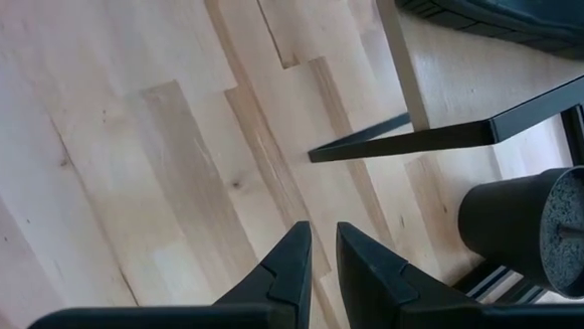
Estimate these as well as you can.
- How far do I shift left or right to line up with the dark slide near (570, 28)?
A. 12 centimetres to the right B. 12 centimetres to the left
- A
- in gripper frame, up/down to the dark slide near (570, 28)?
A. 7 centimetres down B. 7 centimetres up
- B
- Along the approach vector, what's the offset from the TCP to the dark slide near (570, 28)?
A. 5 centimetres B. 8 centimetres
- B
